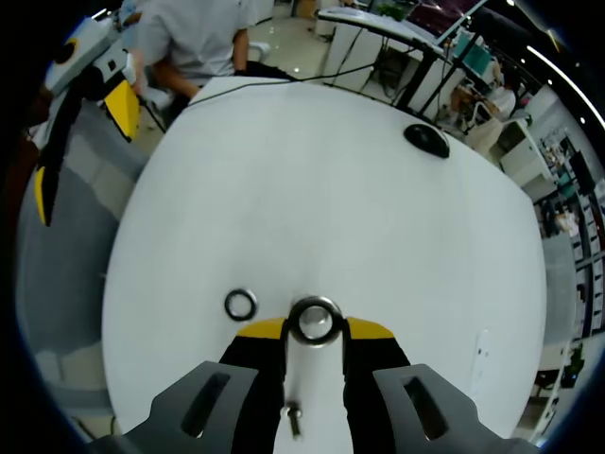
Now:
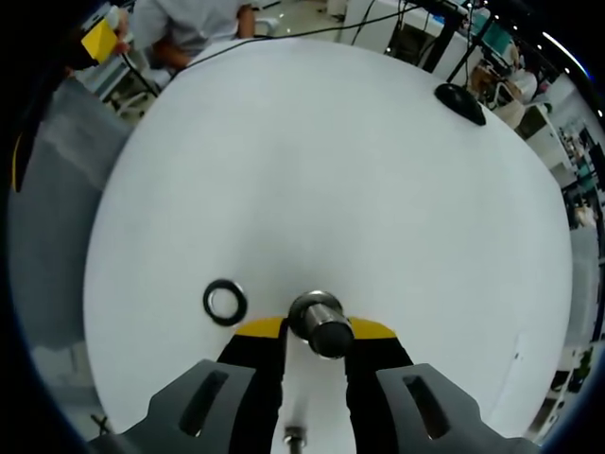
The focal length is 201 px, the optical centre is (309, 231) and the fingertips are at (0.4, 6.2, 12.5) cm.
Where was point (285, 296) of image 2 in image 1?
[285, 300]
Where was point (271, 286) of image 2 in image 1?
[275, 293]
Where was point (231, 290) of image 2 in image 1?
[245, 296]
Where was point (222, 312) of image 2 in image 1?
[238, 311]
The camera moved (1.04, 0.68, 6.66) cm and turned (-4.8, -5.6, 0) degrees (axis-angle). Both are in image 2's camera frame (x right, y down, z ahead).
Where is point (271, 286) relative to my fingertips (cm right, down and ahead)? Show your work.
Match in image 1: (275, 293)
Lens distortion: small
With the camera's turn undone = (275, 293) rotated by (4.8, 5.6, 0) degrees = (295, 274)
Shift in x = 295 − 271 = 24 px
Pixels from centre = 295 − 309 = -14 px
Depth = (focal length × move right − pixels from centre × move ahead) / shift = (201 × 1.04 − (-14) × 6.66) / 24 = (209.04 − (-93.24)) / 24 = 302.28 / 24 = 12.6 cm
Right of the camera ≈ -2.4 cm
Down from the camera ≈ 3.6 cm
Offset = (right, down, depth) − fingertips = (-2.4, 3.6, 12.6) − (0.4, 6.2, 12.5) = (-2.8, -2.6, 0.1) cm
Is that point where the fingertips would close? no
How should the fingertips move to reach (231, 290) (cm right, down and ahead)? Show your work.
Match in image 1: (245, 296)
Lens distortion: small
With the camera's turn undone = (245, 296) rotated by (4.8, 5.6, 0) degrees = (267, 276)
Shift in x = 267 − 231 = 36 px
Pixels from centre = 267 − 309 = -42 px
Depth = (focal length × move right − pixels from centre × move ahead) / shift = (201 × 1.04 − (-42) × 6.66) / 36 = (209.04 − (-279.72)) / 36 = 488.76 / 36 = 13.6 cm
Right of the camera ≈ -5.8 cm
Down from the camera ≈ 4.4 cm
Offset = (right, down, depth) − fingertips = (-5.8, 4.4, 13.6) − (0.4, 6.2, 12.5) = (-6.2, -1.8, 1.1) cm
Is that point where the fingertips would close? no
